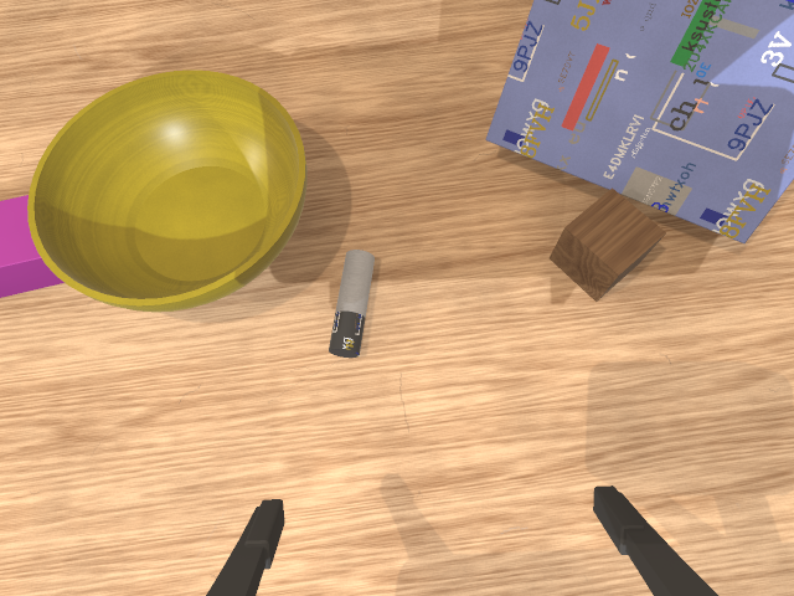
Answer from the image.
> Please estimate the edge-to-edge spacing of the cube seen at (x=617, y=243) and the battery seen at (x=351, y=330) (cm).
8.6 centimeters
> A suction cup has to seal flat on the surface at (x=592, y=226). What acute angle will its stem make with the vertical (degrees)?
0 degrees
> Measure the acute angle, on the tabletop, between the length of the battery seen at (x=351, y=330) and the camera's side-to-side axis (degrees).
83 degrees
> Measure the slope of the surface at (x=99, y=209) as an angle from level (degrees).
46 degrees
